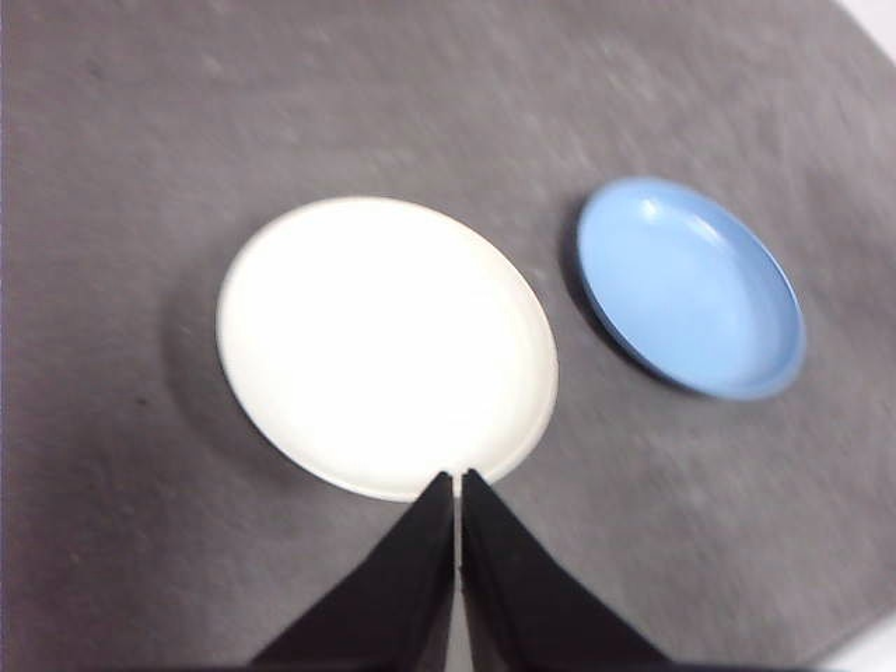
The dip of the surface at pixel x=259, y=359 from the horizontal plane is 33°.
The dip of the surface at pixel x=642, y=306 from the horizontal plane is 2°.
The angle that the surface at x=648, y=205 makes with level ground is 28°.
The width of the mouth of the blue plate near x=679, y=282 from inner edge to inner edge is 19cm.
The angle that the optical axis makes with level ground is 54°.
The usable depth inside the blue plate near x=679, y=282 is 2cm.
